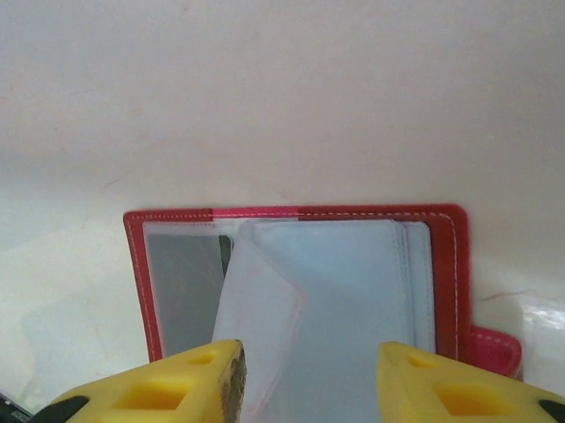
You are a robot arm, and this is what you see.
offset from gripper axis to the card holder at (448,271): right: 0.04m; up: 0.00m
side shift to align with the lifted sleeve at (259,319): left: 0.02m
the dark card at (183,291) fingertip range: 0.12m
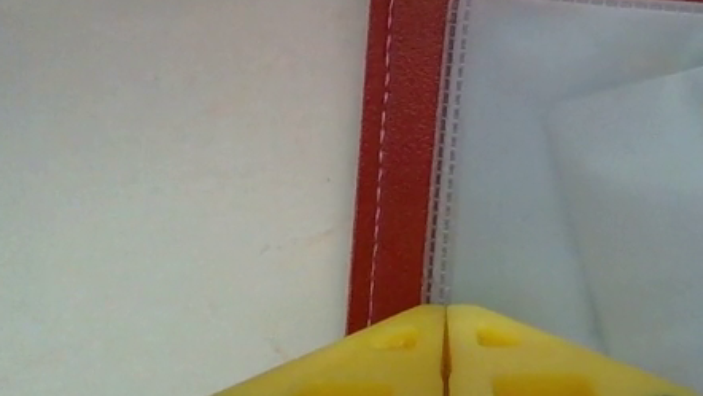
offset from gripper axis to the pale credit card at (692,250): right: 0.04m; up: 0.01m
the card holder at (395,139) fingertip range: 0.03m
